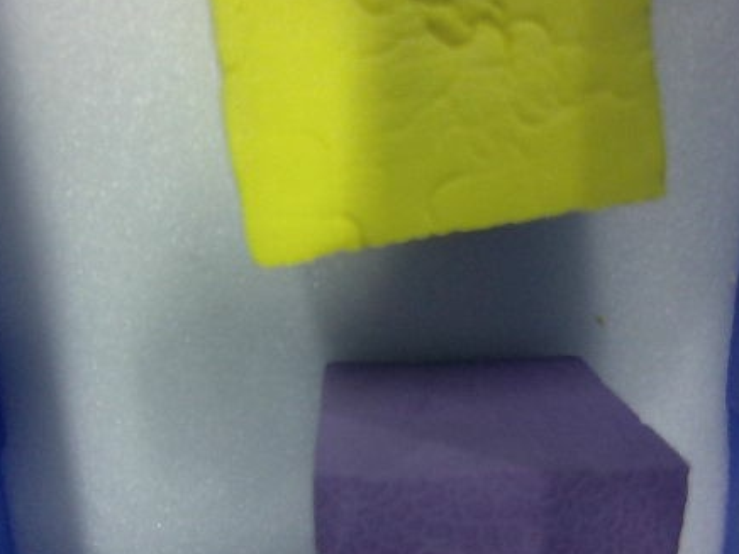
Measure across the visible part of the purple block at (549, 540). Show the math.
Actual span ≈ 6.1 cm
Opposite edges: (316, 540), (678, 540)
Apparent span = 678 - 316 = 362 px
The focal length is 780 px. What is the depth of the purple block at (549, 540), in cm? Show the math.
Distance from the camera = focal length * actual span / apparent span = 780 * 6.1 / 362 = 13.1 cm
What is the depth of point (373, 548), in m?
0.134
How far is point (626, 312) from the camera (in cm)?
18.7
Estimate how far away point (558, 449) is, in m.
0.138
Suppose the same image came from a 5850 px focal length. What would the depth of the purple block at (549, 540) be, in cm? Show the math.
Distance from the camera = focal length * actual span / apparent span = 5850 * 6.1 / 362 = 98.6 cm
